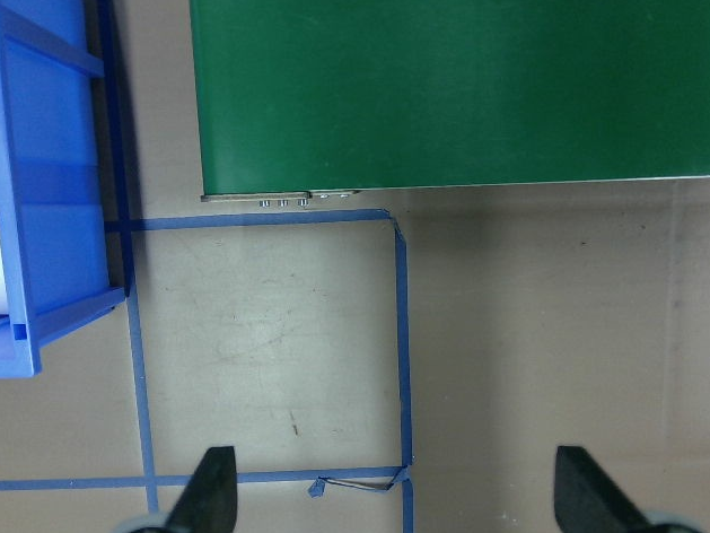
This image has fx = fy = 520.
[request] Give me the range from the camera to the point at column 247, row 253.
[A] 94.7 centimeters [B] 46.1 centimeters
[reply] B
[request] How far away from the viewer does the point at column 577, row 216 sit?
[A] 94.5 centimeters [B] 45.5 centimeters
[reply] B
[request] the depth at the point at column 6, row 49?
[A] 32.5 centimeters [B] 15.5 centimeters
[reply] A
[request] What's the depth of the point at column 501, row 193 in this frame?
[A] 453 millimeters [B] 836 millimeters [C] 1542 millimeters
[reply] A
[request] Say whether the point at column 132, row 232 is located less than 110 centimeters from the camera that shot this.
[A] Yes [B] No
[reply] A
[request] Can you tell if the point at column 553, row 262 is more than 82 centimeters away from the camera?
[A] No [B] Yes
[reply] A
